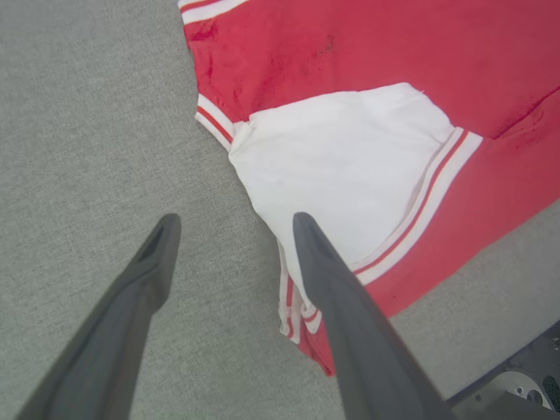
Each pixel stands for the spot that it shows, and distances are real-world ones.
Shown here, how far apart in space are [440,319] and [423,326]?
14mm

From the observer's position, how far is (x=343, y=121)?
18.9cm

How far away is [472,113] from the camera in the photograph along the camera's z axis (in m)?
0.221

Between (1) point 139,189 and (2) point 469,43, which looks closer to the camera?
(1) point 139,189

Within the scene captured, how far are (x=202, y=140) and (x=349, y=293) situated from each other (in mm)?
148

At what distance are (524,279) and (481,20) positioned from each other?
20.8 cm

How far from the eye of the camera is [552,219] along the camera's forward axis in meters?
0.229

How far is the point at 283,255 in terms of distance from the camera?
17.6cm

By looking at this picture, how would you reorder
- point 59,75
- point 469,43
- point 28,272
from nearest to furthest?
1. point 28,272
2. point 59,75
3. point 469,43

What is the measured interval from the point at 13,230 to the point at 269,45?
0.211 m

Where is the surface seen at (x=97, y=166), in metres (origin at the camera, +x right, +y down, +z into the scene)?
(-0.119, -0.028, 0.173)

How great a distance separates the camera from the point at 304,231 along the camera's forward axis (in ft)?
0.312

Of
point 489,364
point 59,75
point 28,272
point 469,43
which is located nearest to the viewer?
point 28,272

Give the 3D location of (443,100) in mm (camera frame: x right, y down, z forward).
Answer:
(120, -81, 218)

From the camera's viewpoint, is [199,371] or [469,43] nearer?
[199,371]

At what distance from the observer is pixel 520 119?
0.748 feet

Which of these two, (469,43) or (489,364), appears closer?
(489,364)

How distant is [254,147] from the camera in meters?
0.176

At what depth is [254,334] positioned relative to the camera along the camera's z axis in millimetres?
175

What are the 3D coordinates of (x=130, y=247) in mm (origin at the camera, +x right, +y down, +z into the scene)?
(-92, 23, 168)

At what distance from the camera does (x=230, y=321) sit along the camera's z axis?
0.173 m

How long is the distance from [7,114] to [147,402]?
213mm

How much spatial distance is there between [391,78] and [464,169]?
8.2 cm
